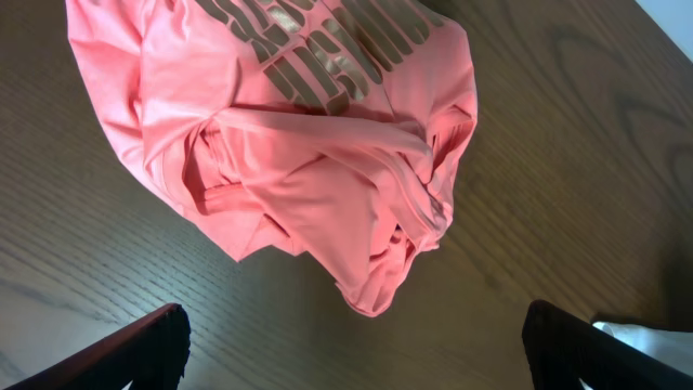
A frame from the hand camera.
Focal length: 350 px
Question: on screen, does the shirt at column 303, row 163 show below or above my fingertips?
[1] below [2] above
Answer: [2]

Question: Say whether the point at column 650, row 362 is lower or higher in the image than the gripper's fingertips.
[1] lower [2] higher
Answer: [1]

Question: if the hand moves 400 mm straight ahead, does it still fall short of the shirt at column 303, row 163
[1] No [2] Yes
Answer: [1]

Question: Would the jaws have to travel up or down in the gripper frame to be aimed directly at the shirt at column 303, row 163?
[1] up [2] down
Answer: [2]

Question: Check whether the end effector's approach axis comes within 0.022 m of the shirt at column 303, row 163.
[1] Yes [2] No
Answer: [2]

